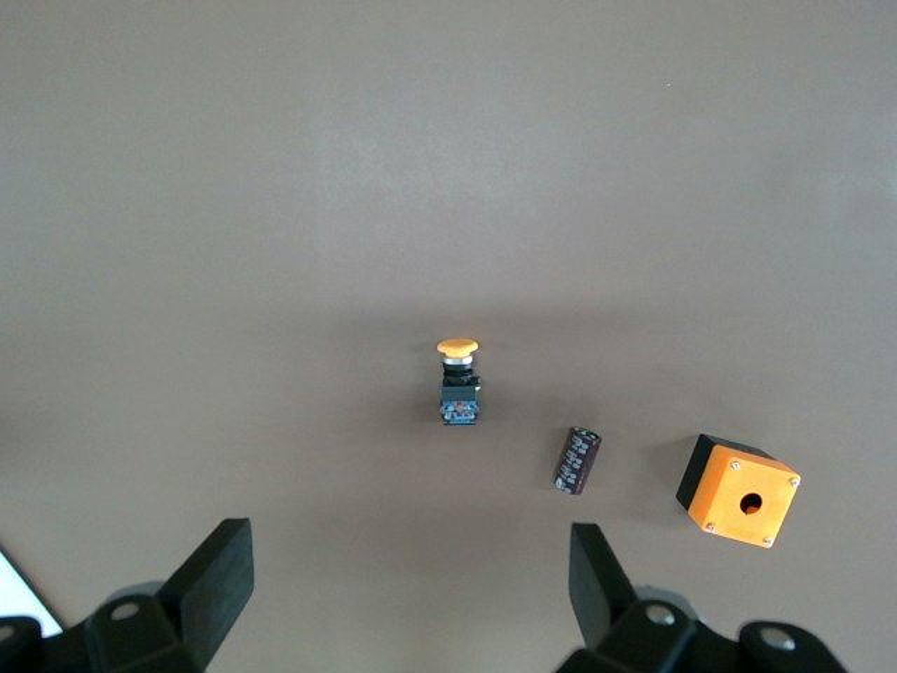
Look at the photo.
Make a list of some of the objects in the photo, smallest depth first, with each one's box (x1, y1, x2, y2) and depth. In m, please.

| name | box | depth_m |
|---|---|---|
| yellow push button switch | [677, 435, 800, 547] | 0.496 |
| black cylindrical capacitor | [555, 426, 601, 495] | 0.528 |

